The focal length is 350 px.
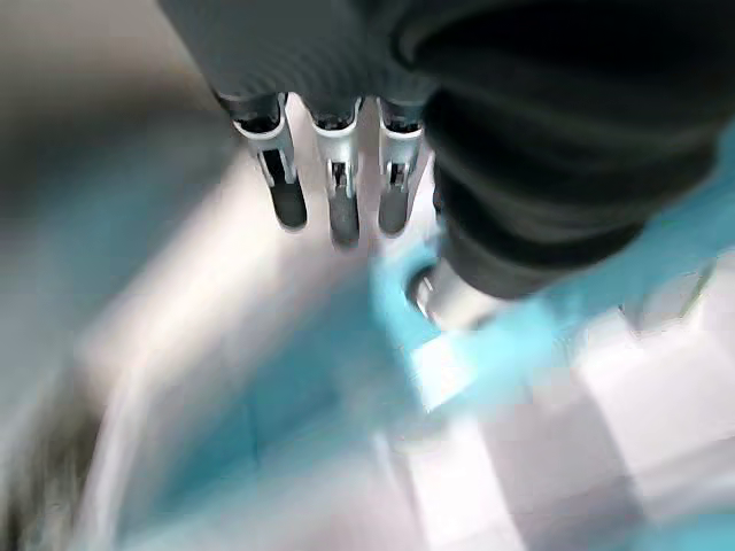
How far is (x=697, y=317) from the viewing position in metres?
0.378

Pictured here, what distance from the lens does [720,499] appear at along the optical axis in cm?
30.7
